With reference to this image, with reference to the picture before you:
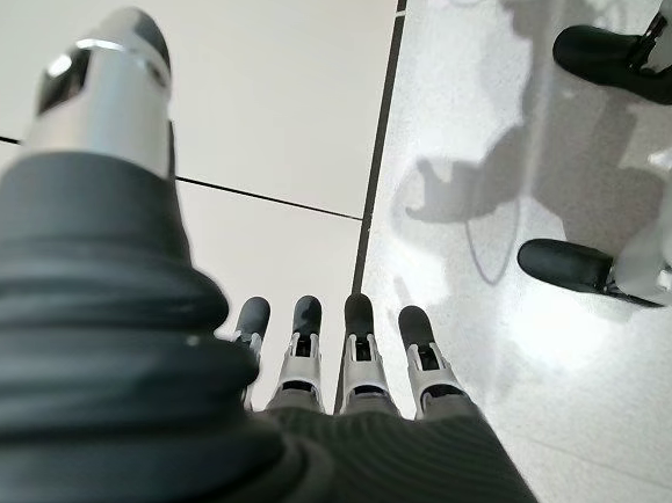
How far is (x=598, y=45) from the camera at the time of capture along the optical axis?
1.702 ft

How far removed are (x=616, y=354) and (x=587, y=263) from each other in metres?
0.15

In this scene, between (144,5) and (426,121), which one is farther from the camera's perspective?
(426,121)

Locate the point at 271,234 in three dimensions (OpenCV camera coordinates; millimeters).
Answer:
(-73, -19, 406)

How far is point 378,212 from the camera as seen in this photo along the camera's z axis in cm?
69.2

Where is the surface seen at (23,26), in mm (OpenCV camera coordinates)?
(-167, -121, 188)

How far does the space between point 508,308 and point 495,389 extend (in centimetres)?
13.2

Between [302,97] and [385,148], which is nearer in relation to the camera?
[302,97]

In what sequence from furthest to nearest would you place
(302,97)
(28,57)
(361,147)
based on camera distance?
(361,147) > (302,97) > (28,57)

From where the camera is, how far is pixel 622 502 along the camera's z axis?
552mm

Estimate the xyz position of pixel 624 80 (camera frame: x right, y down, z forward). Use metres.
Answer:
(0.396, -0.236, 0.518)

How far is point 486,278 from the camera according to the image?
0.62 m

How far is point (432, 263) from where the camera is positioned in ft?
2.15

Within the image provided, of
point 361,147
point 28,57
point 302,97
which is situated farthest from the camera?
point 361,147

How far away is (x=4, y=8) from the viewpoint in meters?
0.18

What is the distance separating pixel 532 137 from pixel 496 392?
0.41 metres

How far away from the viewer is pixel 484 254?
0.63 meters

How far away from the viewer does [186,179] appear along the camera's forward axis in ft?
0.97

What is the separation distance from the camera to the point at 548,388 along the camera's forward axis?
0.59 metres

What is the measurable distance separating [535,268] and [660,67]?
297 millimetres

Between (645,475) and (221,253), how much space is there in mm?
657

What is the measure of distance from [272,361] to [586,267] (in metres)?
0.45

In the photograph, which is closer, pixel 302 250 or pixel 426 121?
pixel 302 250
